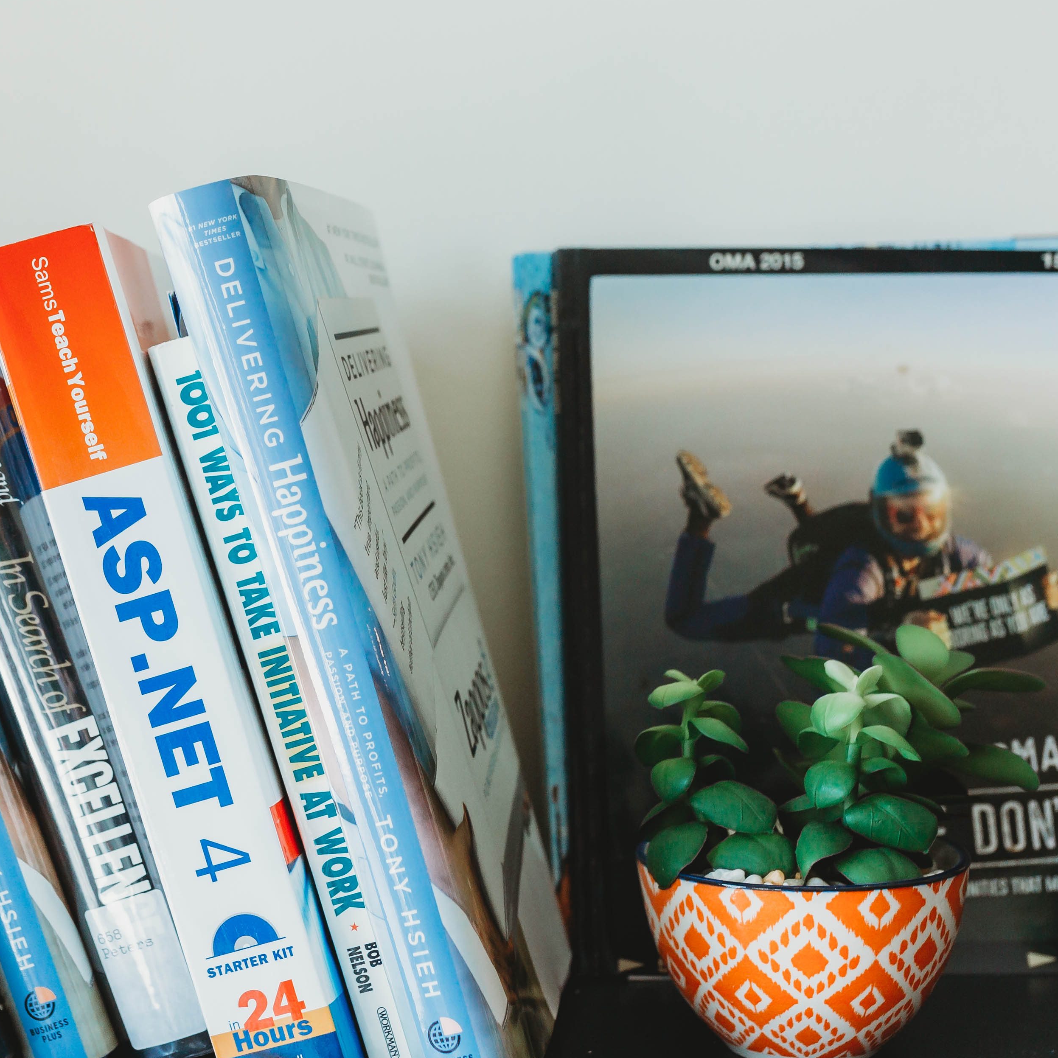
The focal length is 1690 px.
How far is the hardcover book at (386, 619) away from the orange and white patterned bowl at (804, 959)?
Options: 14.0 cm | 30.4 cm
14.0 cm

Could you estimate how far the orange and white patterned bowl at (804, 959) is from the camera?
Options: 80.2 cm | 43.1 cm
43.1 cm

